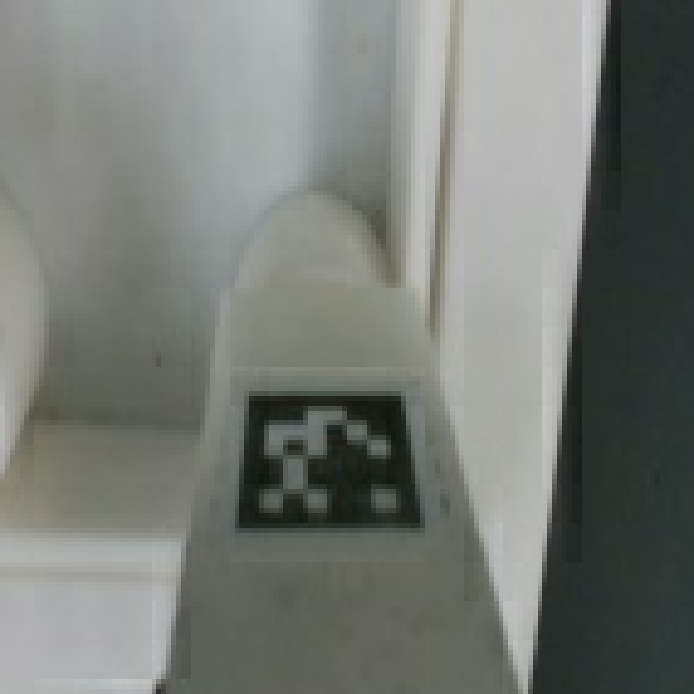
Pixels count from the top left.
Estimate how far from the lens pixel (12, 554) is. 13.1 cm.
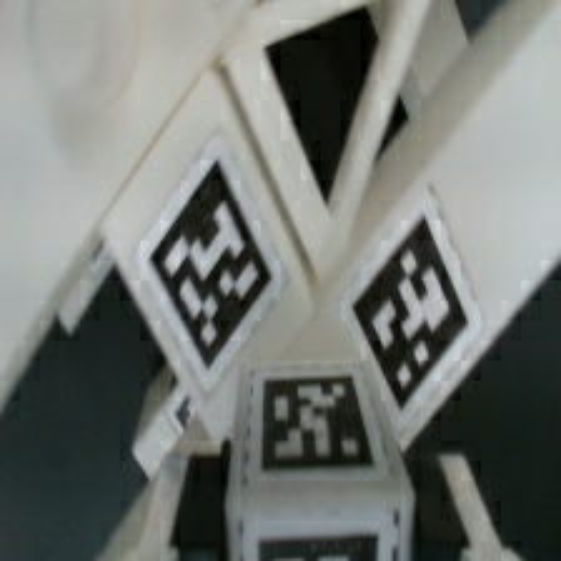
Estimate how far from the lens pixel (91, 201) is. 8.6 cm.
